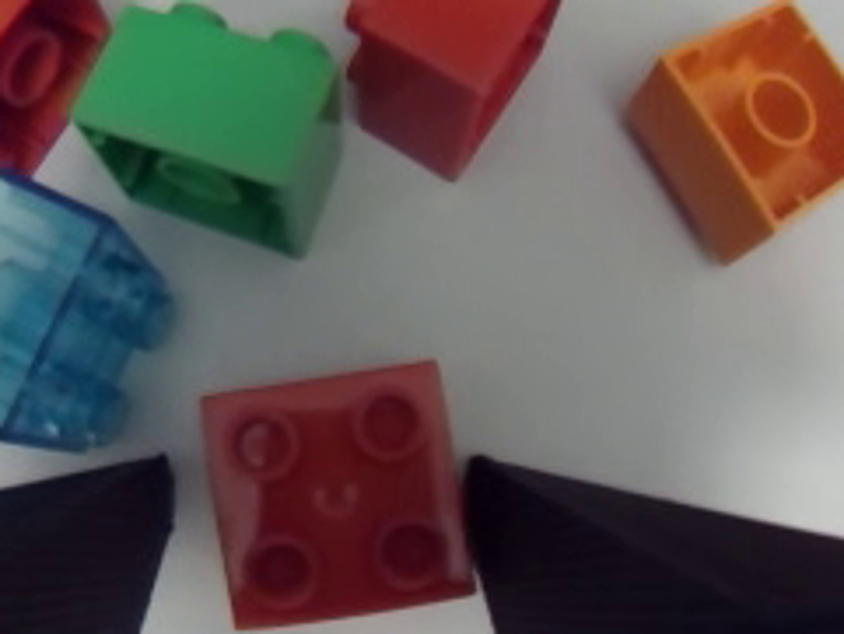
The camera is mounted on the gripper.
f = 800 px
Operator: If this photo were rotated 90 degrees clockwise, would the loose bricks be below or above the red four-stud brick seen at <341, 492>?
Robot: Above
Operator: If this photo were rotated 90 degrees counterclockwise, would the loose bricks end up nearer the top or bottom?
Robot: Bottom
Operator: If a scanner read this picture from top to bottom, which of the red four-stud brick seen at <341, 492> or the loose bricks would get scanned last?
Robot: The red four-stud brick
